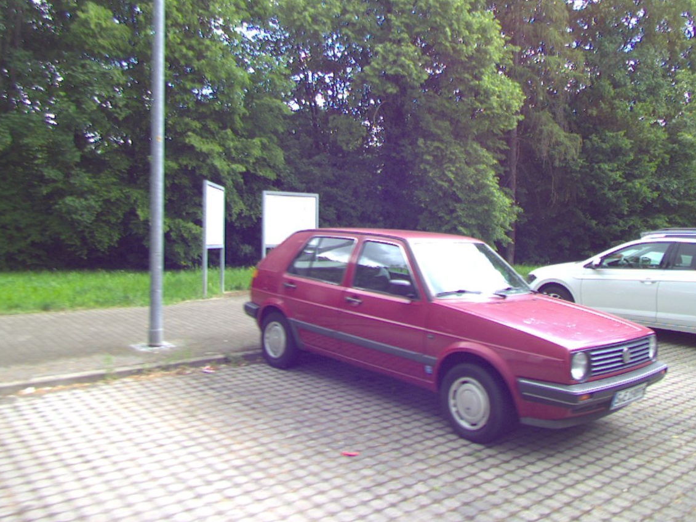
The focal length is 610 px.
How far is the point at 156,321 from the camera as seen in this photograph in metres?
7.88

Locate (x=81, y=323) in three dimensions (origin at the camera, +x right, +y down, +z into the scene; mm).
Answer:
(-3278, 733, 7563)

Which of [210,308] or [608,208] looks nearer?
[210,308]

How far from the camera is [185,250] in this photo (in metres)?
21.2

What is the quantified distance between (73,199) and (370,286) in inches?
573

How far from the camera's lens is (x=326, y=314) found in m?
5.58

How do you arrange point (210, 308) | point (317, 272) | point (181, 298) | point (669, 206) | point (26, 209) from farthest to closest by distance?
point (669, 206), point (26, 209), point (181, 298), point (210, 308), point (317, 272)

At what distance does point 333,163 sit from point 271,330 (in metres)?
20.1

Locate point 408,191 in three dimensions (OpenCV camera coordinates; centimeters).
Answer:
(270, -297, 2691)

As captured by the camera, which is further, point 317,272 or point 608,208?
point 608,208

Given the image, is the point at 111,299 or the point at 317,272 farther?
the point at 111,299

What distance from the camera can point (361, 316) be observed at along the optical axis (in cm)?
520

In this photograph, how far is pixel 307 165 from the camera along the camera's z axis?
21.8 m

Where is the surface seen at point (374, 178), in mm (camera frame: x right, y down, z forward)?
(1079, -3211, 24728)

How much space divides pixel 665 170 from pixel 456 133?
9927 mm

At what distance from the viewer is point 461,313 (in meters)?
4.51

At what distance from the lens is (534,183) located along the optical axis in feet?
86.8

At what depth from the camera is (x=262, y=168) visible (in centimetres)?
1947

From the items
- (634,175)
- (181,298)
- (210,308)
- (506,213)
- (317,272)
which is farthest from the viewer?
(634,175)

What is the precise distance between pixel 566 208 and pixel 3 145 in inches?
827

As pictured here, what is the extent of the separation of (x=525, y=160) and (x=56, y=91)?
67.9ft

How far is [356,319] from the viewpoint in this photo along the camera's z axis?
528cm

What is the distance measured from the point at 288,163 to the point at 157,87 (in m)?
15.8
